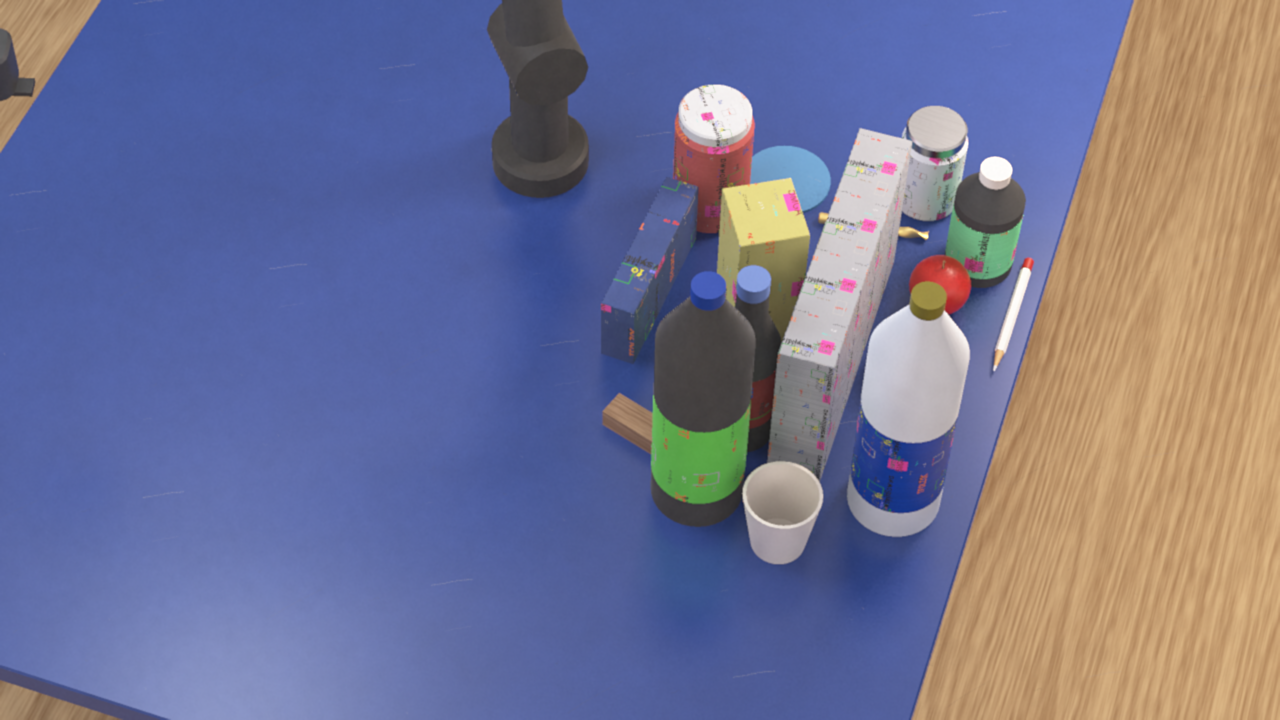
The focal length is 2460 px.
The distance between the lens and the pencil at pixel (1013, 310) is 246 cm.
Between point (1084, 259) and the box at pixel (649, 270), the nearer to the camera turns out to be the box at pixel (649, 270).
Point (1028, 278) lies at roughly 249 cm from the camera.
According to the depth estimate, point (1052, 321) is 336 cm from the camera.
